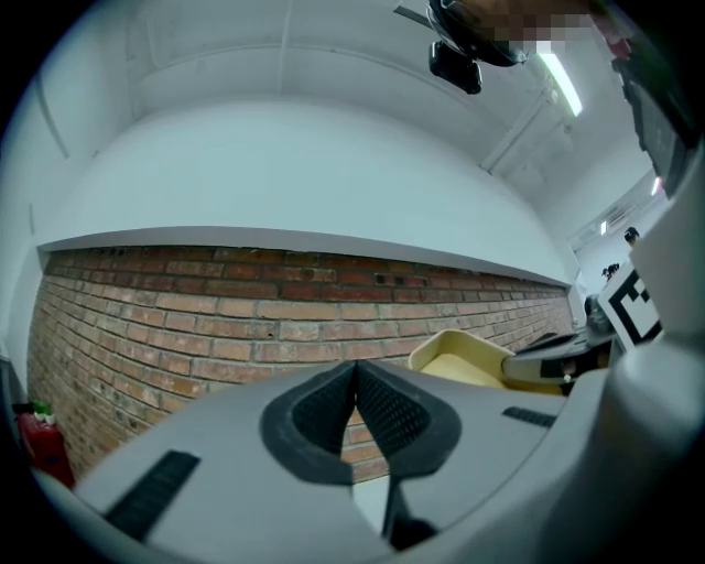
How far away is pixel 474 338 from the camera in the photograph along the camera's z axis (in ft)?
0.584

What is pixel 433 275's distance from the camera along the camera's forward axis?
0.632m

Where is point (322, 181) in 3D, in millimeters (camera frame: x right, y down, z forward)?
(-101, -321, 481)

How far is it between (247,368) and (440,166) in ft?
4.471

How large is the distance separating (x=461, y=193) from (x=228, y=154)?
3.684ft

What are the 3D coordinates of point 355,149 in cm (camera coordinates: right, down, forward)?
(0.7, -60.5, 64.4)

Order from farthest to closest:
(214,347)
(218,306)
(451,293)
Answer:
(451,293) → (218,306) → (214,347)

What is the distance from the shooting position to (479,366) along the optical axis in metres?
0.168

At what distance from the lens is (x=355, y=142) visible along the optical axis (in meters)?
0.678

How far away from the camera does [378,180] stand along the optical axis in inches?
22.47

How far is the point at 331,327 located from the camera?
1.478ft

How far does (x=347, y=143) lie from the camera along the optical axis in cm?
65.2

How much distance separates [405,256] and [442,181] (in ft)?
1.995

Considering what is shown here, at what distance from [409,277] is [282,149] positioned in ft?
2.268

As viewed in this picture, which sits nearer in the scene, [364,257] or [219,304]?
[219,304]

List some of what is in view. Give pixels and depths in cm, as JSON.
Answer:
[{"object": "container", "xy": [468, 359], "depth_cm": 18.0}]

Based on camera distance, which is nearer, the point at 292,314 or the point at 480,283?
the point at 292,314

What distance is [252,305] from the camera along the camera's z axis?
1.361ft
